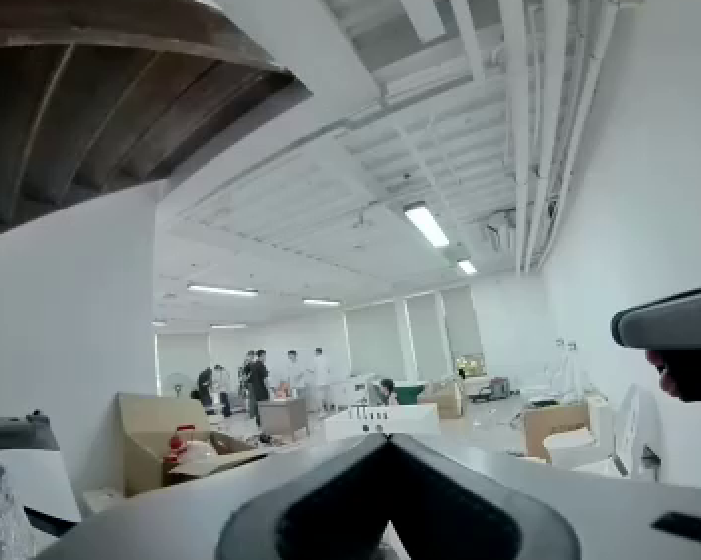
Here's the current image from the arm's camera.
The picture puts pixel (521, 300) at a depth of 4.88 metres.
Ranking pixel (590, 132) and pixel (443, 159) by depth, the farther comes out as pixel (443, 159).
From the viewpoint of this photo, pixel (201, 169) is 1.68 metres away.
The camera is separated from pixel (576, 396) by 2.43 metres.
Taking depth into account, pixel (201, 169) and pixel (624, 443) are 3.21 metres apart.
